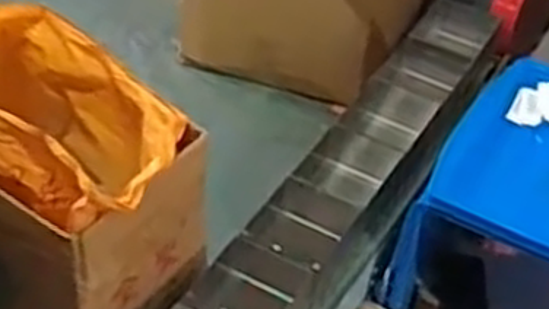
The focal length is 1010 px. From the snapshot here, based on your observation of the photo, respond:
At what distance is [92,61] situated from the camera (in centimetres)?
142.7

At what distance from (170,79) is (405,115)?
0.650m

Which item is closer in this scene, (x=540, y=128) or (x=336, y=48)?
(x=540, y=128)

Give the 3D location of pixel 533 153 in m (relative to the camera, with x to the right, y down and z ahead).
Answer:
(0.409, -0.001, 1.627)

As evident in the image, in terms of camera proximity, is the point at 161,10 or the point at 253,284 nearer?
the point at 253,284

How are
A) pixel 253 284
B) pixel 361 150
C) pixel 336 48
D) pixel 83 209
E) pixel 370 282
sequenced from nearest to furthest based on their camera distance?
pixel 83 209 → pixel 253 284 → pixel 370 282 → pixel 361 150 → pixel 336 48

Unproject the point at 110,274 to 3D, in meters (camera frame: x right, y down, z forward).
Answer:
(-0.209, 0.153, 1.273)

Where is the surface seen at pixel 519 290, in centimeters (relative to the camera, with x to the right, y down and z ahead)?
(39.9, 22.4, 167.9)

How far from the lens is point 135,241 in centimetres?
129.0

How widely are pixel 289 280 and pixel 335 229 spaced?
10.5cm

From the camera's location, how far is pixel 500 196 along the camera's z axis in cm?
152.8

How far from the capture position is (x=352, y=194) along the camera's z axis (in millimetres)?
1708

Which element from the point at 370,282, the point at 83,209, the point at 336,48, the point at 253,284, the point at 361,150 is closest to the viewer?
the point at 83,209

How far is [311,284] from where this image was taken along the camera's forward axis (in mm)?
1465

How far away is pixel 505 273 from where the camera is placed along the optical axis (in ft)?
5.607

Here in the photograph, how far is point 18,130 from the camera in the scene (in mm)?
1197

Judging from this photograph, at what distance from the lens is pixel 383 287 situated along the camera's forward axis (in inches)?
65.16

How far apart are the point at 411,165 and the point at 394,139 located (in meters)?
0.168

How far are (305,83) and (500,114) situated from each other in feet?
2.091

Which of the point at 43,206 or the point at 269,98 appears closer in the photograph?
the point at 43,206

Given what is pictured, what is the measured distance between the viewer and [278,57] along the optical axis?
7.324 feet

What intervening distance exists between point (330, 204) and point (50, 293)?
0.449m

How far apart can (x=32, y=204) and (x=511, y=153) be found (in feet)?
2.562
